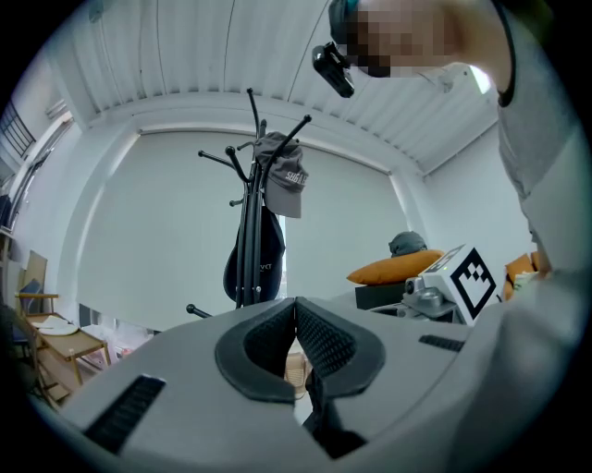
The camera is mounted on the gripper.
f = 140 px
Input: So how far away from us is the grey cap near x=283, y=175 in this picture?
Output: roughly 0.358 m
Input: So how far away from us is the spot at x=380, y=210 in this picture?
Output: roughly 1.510 m
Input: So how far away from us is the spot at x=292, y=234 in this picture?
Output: roughly 1.048 m
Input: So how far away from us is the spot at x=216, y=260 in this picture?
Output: roughly 0.832 m
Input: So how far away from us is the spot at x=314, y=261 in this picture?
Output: roughly 1.026 m
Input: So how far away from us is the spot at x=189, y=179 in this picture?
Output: roughly 0.940 m
